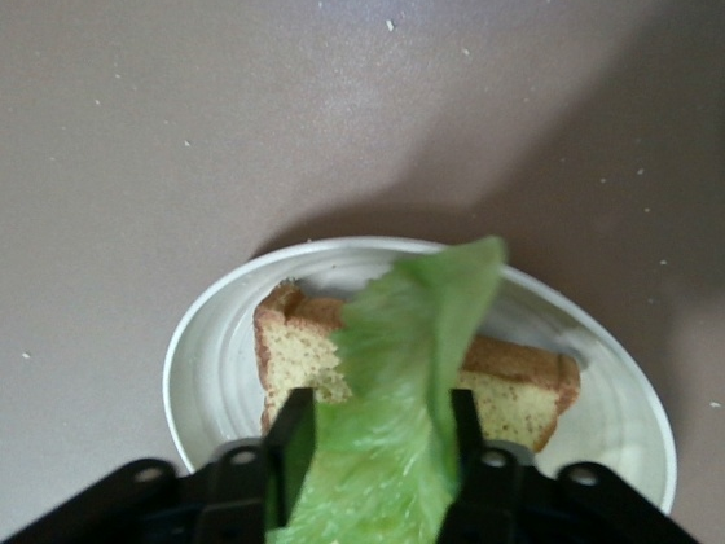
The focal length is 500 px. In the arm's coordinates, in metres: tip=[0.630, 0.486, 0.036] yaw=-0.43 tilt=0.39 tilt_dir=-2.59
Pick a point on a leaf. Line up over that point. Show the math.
Leaf: at (401, 364)
Going straight down, the gripper lands at: (384, 416)
Error right in the picture ≈ 0.005 m
Error up in the picture ≈ 0.017 m
Picture right, in the arm's axes = (cos(yaw), sin(yaw)) = (cos(-0.43), sin(-0.43)) = (0.909, -0.417)
Picture up, in the arm's axes = (-sin(yaw), cos(yaw)) = (0.417, 0.909)
Move = error right × picture right + error up × picture up = 0.005 × (0.909, -0.417) + 0.017 × (0.417, 0.909) = (0.012, 0.013) m
Target = tip + move = (0.630, 0.486) + (0.012, 0.013) = (0.642, 0.499) m
Length of the move = √(0.012² + 0.013²) = 0.018 m
Already lined up (within 0.02 m)? 0.018 < 0.02, so yes
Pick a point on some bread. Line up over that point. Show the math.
Bread: at (526, 395)
Going straight down, the gripper lands at: (384, 416)
Error right in the picture ≈ 0.045 m
Error up in the picture ≈ 0.002 m
Picture right, in the arm's axes = (cos(yaw), sin(yaw)) = (cos(-0.43), sin(-0.43)) = (0.909, -0.417)
Picture up, in the arm's axes = (-sin(yaw), cos(yaw)) = (0.417, 0.909)
Move = error right × picture right + error up × picture up = 0.045 × (0.909, -0.417) + 0.002 × (0.417, 0.909) = (0.042, -0.017) m
Target = tip + move = (0.630, 0.486) + (0.042, -0.017) = (0.672, 0.469) m
Length of the move = √(0.042² + (-0.017)²) = 0.045 m
Already lined up (within 0.02 m)? 0.045 ≥ 0.02, so no
